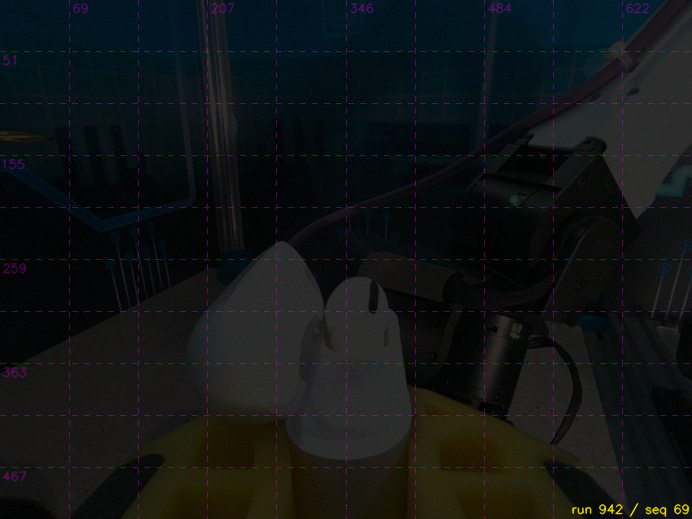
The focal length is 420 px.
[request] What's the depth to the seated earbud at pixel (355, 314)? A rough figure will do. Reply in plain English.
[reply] I'd estimate 85 mm.
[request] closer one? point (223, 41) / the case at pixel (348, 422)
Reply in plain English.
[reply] Pretty sure it's the case at pixel (348, 422).
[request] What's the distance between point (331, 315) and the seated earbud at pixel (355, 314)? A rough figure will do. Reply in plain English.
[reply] I get 5 mm.
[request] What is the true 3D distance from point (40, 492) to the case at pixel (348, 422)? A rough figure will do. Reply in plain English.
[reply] approx 438 mm
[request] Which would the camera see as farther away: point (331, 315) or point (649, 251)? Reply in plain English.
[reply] Probably point (649, 251).
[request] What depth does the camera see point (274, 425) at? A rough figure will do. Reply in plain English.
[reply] It's about 77 mm away.
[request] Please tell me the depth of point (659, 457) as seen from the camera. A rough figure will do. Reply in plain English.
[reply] The depth is 402 mm.
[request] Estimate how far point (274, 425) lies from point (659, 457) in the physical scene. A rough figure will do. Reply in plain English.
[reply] Estimated: 480 mm.
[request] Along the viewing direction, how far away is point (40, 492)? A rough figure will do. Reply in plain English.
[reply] About 365 mm.
